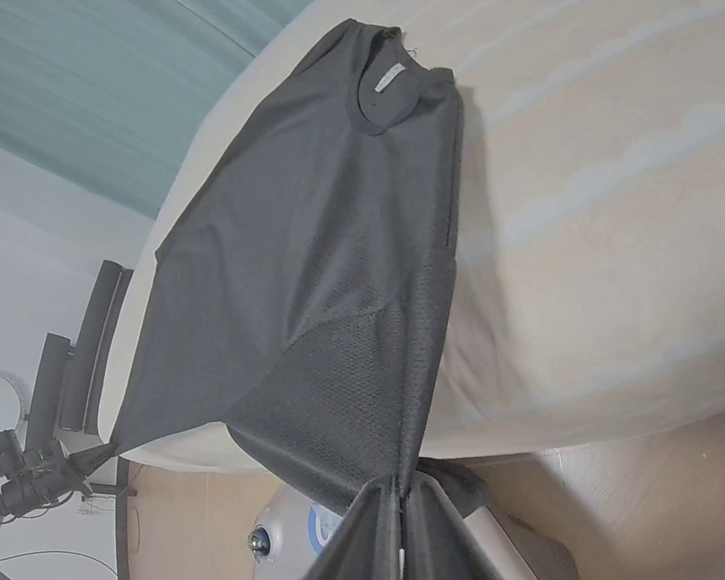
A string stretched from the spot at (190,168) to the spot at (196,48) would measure 40 in.
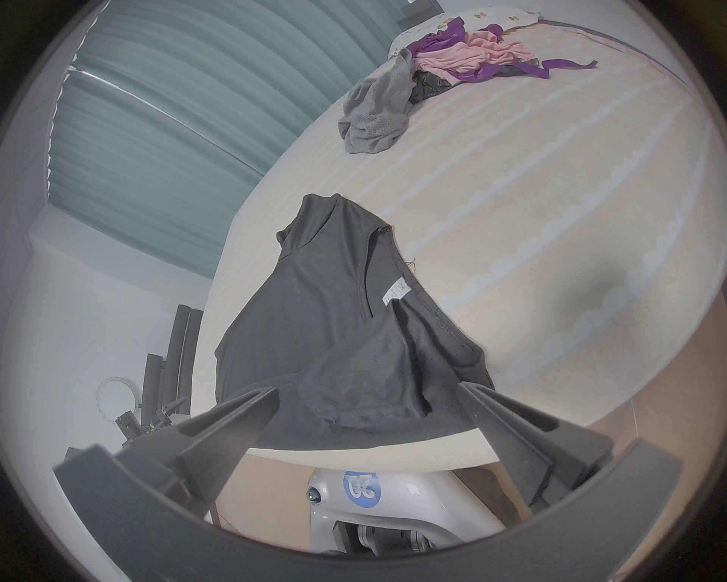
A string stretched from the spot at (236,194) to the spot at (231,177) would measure 7 in.
